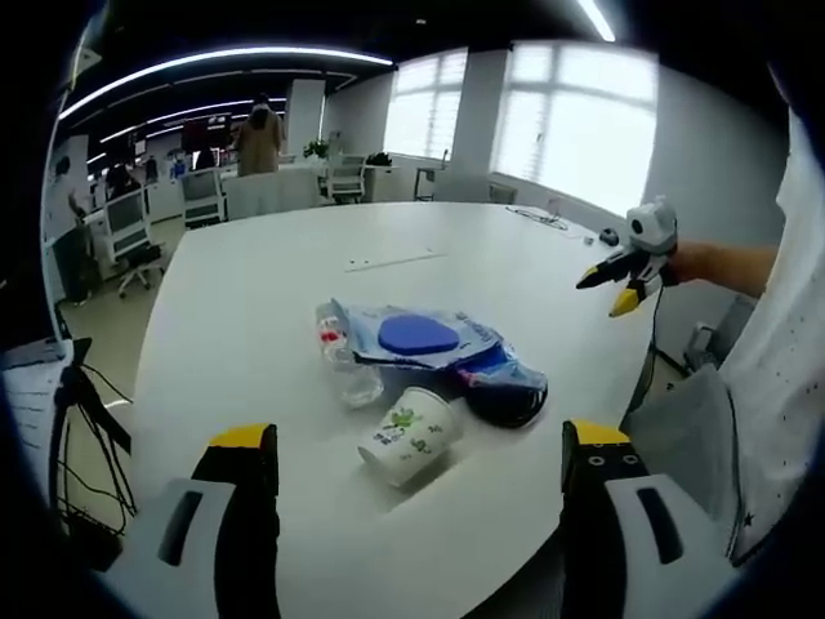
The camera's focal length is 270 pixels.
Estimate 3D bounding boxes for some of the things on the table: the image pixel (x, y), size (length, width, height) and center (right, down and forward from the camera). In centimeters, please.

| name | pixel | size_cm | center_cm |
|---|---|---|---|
| white paper cup | [419, 427] | [8.2, 6.0, 6.3] | [-0.5, 12.8, 23.0] |
| black computer mouse | [503, 406] | [9.8, 3.8, 3.4] | [11.1, 11.7, 29.9] |

